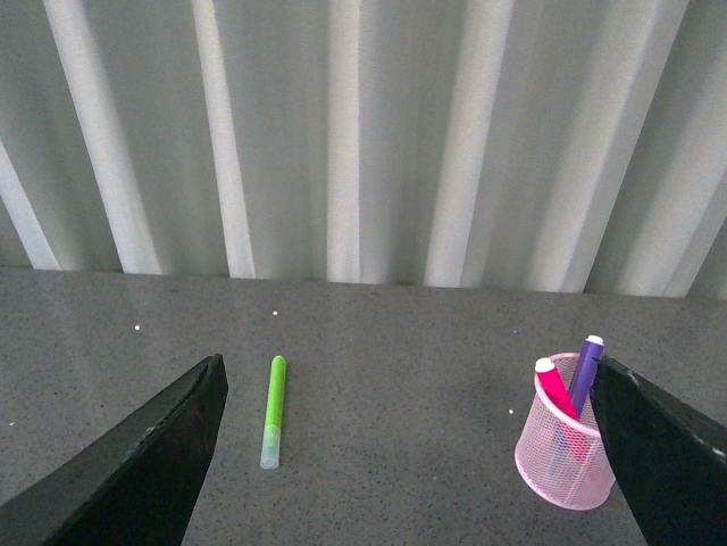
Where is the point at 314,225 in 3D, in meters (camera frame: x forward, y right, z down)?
(0.664, -0.072, -0.079)

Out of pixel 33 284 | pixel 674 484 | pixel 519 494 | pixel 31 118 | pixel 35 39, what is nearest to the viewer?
pixel 674 484

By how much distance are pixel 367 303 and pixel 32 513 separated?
57.5 cm

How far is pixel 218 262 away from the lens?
2.276ft

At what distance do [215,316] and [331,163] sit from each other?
9.76 inches

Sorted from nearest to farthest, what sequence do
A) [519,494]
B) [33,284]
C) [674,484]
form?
[674,484], [519,494], [33,284]

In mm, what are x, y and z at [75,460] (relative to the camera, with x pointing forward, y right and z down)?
(66, -43, 27)

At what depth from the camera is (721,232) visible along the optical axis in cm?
63.6

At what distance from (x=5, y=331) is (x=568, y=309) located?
0.732 meters

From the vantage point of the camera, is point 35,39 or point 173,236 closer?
point 35,39

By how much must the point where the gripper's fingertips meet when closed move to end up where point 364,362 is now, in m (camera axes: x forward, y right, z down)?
(0.421, -0.008, 0.074)

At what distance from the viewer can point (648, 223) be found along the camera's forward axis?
2.071 ft

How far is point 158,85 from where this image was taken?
0.554 m

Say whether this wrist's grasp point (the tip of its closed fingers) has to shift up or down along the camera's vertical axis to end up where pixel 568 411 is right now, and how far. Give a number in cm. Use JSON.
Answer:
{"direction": "down", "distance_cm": 8.3}

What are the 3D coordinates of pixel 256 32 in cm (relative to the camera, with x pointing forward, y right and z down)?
(50.5, -12.1, -27.7)

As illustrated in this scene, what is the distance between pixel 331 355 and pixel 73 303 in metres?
0.361

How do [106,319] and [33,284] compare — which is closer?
[106,319]

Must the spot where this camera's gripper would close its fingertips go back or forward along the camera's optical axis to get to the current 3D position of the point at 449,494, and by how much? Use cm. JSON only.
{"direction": "forward", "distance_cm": 28.1}

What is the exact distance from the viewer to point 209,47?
48.9 cm

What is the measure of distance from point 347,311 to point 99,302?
13.08 inches

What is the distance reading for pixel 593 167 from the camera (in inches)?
22.39

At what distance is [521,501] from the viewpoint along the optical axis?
381mm

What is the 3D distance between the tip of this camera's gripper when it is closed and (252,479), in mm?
337

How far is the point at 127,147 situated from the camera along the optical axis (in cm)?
56.4

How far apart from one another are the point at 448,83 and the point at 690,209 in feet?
1.182

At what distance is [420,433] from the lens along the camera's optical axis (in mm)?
437

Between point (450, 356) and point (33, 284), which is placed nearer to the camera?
point (450, 356)
